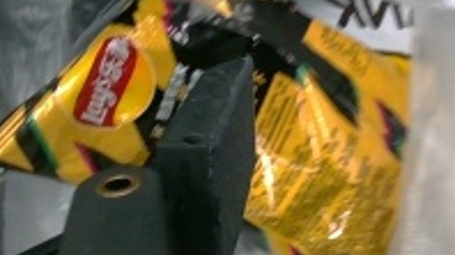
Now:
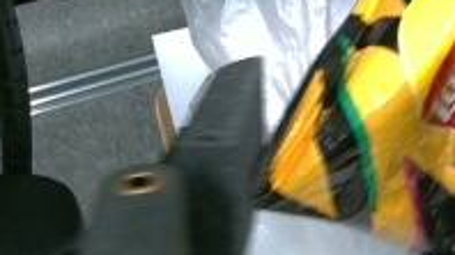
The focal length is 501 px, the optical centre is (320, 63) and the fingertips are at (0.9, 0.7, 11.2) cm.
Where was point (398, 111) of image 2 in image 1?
[54, 118]
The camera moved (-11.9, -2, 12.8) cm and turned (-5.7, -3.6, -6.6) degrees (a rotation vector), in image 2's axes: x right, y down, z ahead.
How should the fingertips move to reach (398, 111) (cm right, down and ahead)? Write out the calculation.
Same point in image 1: (54, 118)
Lens distortion: small
Corrected for the turn = (54, 118) rotated by (5.7, 3.6, 6.6) degrees = (92, 39)
Shift in x = 92 - 398 = -306 px
Pixels from centre = 92 - 320 = -228 px
Depth = (focal length * move right - pixels from centre * move ahead) / shift = (501 * (-11.9) - (-228) * 12.8) / (-306) = (-5961.9 - (-2918.4)) / (-306) = -3043.5 / (-306) = 9.9 cm
Right of the camera = (x - centre x) * depth / focal length = (398 - 320) * 9.9 / 501 = 1.5 cm
Down from the camera = (y - centre y) * depth / focal length = (111 - 63) * 9.9 / 501 = 0.9 cm
Offset = (right, down, depth) - fingertips = (1.5, 0.9, 9.9) - (0.9, 0.7, 11.2) = (0.6, 0.2, -1.3) cm
Between the fingers? yes
